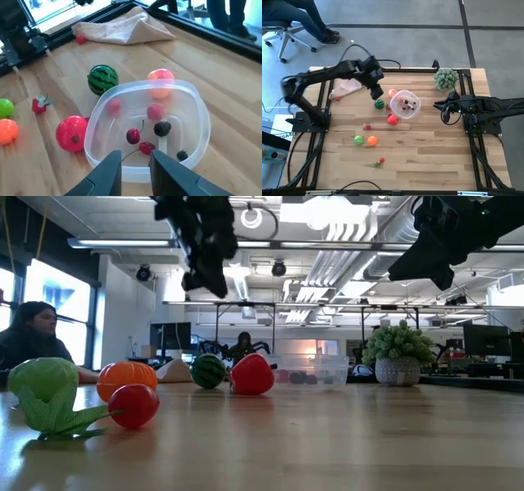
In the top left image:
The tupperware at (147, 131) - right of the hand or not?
Yes
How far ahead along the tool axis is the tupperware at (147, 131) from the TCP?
Around 24.1 centimeters
